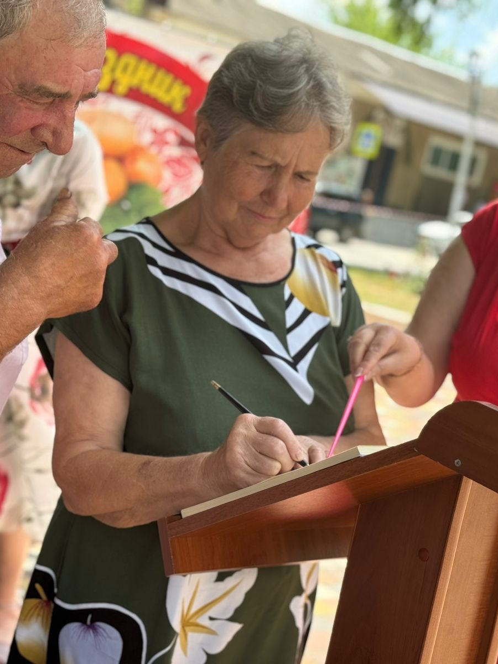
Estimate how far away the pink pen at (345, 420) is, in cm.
178.5
